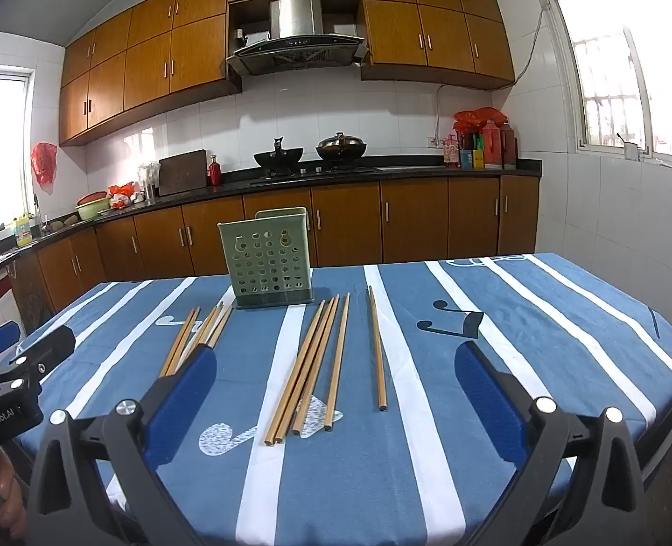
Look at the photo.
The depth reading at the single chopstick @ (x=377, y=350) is 322 mm.
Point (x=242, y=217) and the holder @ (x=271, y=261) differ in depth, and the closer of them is the holder @ (x=271, y=261).
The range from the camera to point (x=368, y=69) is 1530 mm.
